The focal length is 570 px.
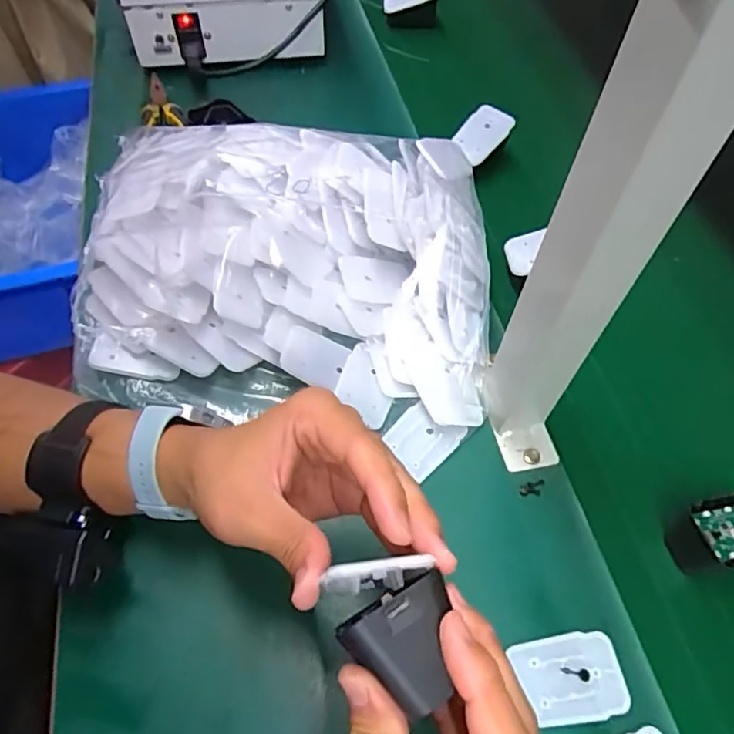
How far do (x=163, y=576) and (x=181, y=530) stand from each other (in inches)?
1.16

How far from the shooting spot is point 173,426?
0.320 metres

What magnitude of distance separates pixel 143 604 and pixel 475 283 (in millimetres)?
340

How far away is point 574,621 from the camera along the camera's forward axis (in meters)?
0.355

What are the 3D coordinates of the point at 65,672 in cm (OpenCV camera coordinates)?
(-17.6, 17.9, 33.3)

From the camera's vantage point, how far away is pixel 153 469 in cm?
31.1

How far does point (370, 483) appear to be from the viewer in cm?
23.0

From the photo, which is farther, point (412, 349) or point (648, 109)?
point (412, 349)

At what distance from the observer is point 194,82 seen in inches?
26.36

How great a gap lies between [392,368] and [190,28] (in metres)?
0.477

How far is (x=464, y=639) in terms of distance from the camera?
19.2cm

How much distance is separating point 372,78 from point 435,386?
17.27 inches

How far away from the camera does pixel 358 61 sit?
2.283ft

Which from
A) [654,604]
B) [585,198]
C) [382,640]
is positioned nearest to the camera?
[382,640]

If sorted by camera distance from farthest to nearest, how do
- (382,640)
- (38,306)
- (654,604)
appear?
(38,306), (654,604), (382,640)

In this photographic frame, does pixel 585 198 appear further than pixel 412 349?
No

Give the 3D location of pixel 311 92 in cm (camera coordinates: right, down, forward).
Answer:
(-6.7, -32.8, 68.2)

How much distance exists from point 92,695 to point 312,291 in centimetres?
30.2

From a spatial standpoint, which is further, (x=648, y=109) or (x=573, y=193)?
(x=573, y=193)

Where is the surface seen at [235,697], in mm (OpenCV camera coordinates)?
(-77, 194, 334)

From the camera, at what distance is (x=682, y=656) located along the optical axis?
0.352 meters

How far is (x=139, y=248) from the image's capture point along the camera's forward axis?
433 mm

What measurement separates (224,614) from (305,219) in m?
0.298
